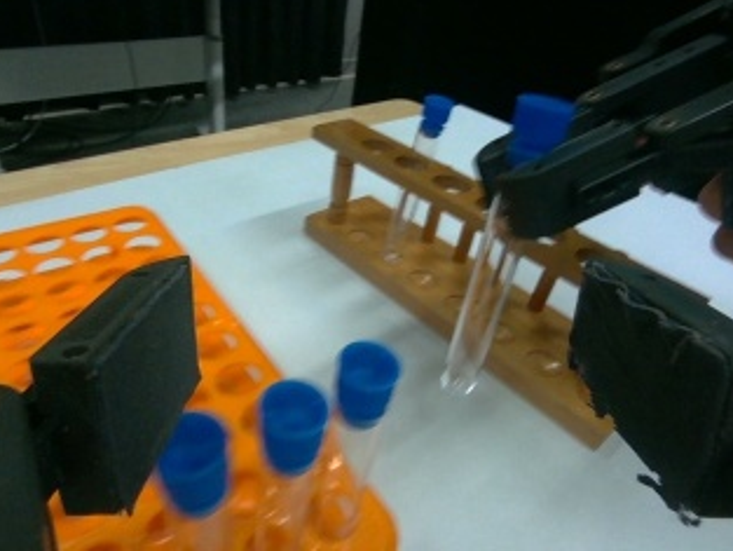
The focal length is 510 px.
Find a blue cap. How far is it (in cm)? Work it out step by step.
Location: (366, 359)
Opposite edges: (368, 343), (368, 427)
Size in the image = 427 − 343 = 84 px
Physical size ≈ 2.1 cm
Distance from the camera = focal length × physical size / size in the image = 510 × 2.1 / 84 = 12.8 cm
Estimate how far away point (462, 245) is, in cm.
34.5
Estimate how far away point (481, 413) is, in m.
0.268
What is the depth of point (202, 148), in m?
0.540
